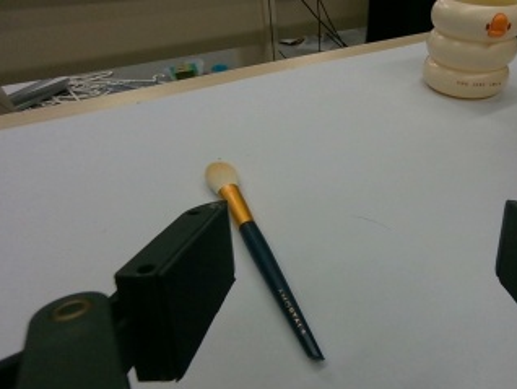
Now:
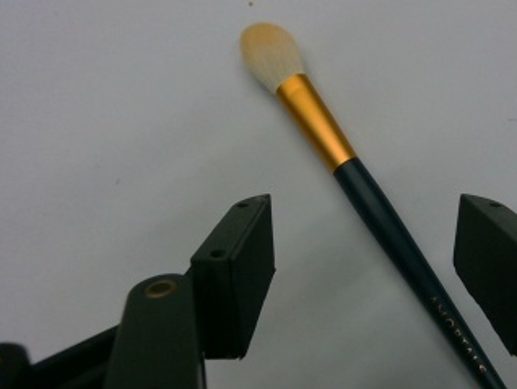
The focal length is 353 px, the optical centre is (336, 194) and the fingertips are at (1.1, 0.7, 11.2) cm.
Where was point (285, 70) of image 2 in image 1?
[226, 181]
